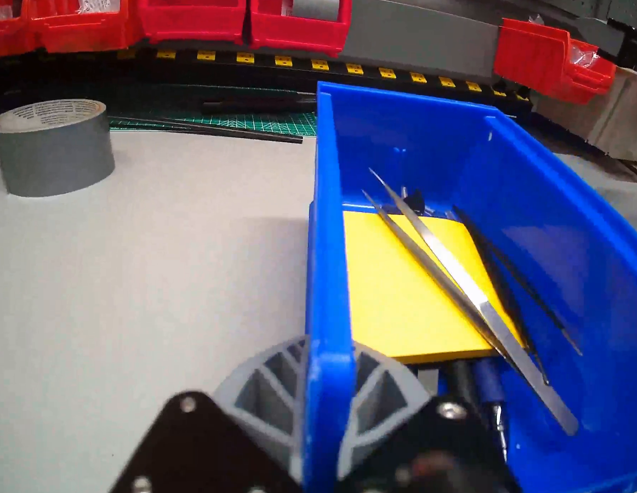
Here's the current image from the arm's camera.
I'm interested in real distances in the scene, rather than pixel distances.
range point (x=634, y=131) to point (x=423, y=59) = 32.1 centimeters
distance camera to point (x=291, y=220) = 23.7 centimeters
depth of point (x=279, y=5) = 42.3 centimeters
